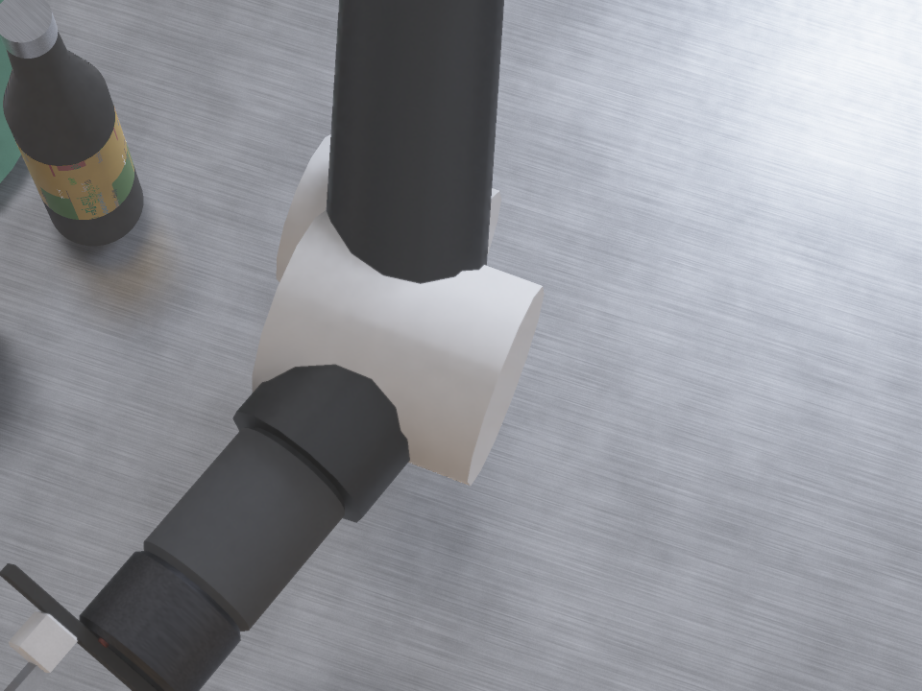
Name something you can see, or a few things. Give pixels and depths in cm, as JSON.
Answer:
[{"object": "bottle", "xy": [67, 130], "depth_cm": 111.0}]

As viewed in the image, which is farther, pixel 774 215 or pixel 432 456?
pixel 774 215

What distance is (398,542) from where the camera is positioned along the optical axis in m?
1.181

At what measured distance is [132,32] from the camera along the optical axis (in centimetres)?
130.1

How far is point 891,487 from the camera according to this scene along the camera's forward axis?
1.195m

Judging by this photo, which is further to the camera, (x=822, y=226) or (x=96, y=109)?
(x=822, y=226)

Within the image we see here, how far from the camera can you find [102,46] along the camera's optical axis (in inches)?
51.08

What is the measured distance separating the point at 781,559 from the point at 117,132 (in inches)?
18.26

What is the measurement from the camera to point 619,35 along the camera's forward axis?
4.274 ft

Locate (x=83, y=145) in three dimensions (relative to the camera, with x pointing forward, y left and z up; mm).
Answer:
(1126, 214, 113)

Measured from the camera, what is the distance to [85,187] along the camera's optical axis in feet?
3.840

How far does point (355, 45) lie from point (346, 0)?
21 mm

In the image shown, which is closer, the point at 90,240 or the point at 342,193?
the point at 342,193

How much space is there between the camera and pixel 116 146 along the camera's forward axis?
116.4 cm

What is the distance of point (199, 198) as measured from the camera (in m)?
1.260

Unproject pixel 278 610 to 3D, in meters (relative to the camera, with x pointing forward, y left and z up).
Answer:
(1.166, 0.107, -0.156)

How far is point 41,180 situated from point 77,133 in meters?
0.066

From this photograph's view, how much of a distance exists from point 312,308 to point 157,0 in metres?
0.549
